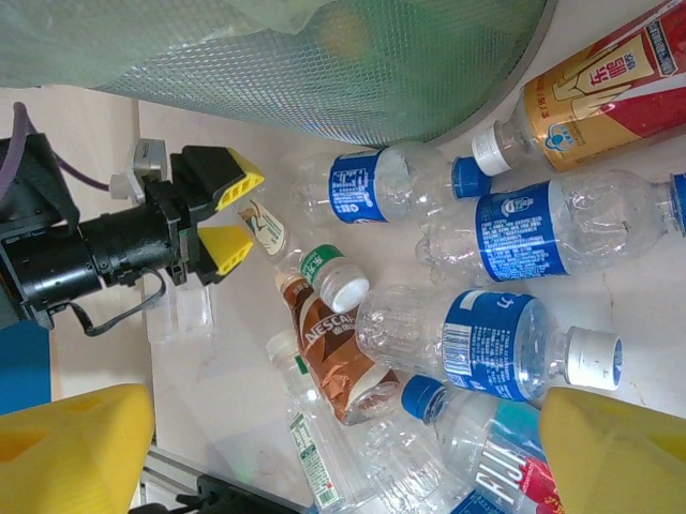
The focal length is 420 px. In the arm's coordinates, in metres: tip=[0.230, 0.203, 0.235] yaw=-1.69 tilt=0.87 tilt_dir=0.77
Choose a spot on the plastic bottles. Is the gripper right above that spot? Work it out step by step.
Plastic bottles: pixel (482, 342)
Spot straight below the gripper: (575, 326)
Offset right in the picture ≈ -0.041 m
Offset up in the picture ≈ -0.010 m
Picture right, in the arm's axes = (cos(yaw), sin(yaw)) = (cos(-1.69), sin(-1.69)) = (-0.119, -0.993)
Picture up, in the arm's axes = (-sin(yaw), cos(yaw)) = (0.993, -0.119)
Move = offset right × picture right + offset up × picture up = -0.041 × (-0.119, -0.993) + (-0.010) × (0.993, -0.119) = (-0.005, 0.042) m
Target = tip + move = (0.230, 0.203) + (-0.005, 0.042) = (0.225, 0.245) m
Length of the move = √((-0.005)² + 0.042²) = 0.042 m
Lined up (within 0.02 m)? 0.042 ≥ 0.02, so no
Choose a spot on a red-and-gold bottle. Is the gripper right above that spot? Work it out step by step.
Red-and-gold bottle: pixel (600, 75)
Spot straight below the gripper: (575, 326)
Offset right in the picture ≈ 0.019 m
Offset up in the picture ≈ 0.126 m
Picture right, in the arm's axes = (cos(yaw), sin(yaw)) = (cos(-1.69), sin(-1.69)) = (-0.119, -0.993)
Picture up, in the arm's axes = (-sin(yaw), cos(yaw)) = (0.993, -0.119)
Move = offset right × picture right + offset up × picture up = 0.019 × (-0.119, -0.993) + 0.126 × (0.993, -0.119) = (0.123, -0.034) m
Target = tip + move = (0.230, 0.203) + (0.123, -0.034) = (0.353, 0.169) m
Length of the move = √(0.123² + (-0.034)²) = 0.128 m
Lined up (within 0.02 m)? 0.128 ≥ 0.02, so no
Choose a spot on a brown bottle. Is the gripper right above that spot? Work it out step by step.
Brown bottle: pixel (326, 342)
Spot straight below the gripper: (575, 326)
Offset right in the picture ≈ -0.175 m
Offset up in the picture ≈ -0.027 m
Picture right, in the arm's axes = (cos(yaw), sin(yaw)) = (cos(-1.69), sin(-1.69)) = (-0.119, -0.993)
Picture up, in the arm's axes = (-sin(yaw), cos(yaw)) = (0.993, -0.119)
Move = offset right × picture right + offset up × picture up = -0.175 × (-0.119, -0.993) + (-0.027) × (0.993, -0.119) = (-0.006, 0.177) m
Target = tip + move = (0.230, 0.203) + (-0.006, 0.177) = (0.224, 0.380) m
Length of the move = √((-0.006)² + 0.177²) = 0.177 m
Lined up (within 0.02 m)? 0.177 ≥ 0.02, so no
